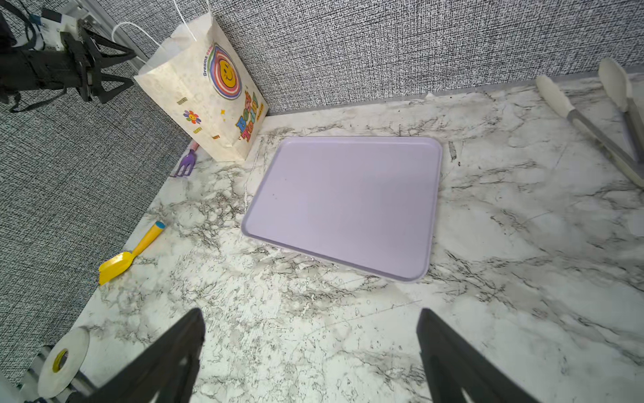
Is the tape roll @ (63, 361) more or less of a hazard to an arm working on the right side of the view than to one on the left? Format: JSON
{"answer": "less"}
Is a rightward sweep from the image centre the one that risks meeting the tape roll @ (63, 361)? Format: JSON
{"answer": "no"}
